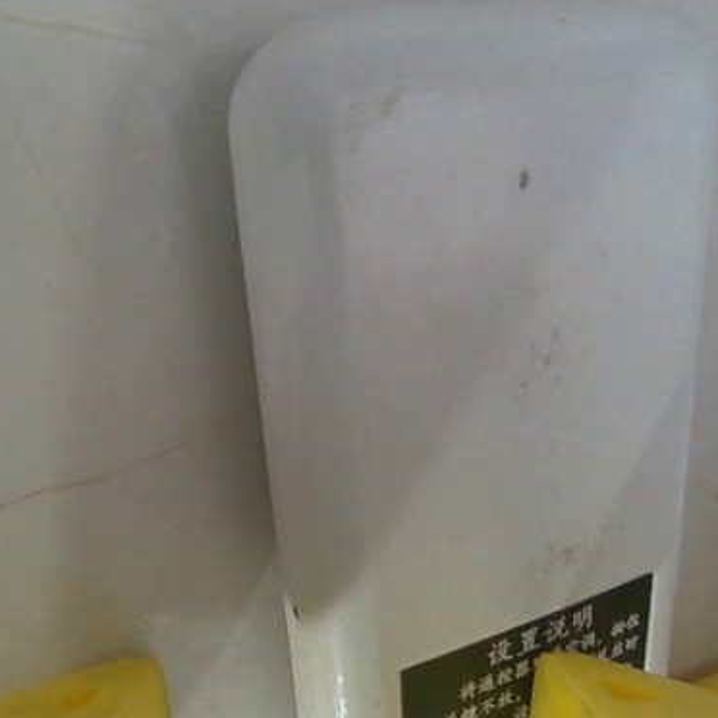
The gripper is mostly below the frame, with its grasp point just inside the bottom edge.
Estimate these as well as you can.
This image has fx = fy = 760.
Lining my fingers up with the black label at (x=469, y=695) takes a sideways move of 1.4 centimeters to the right.
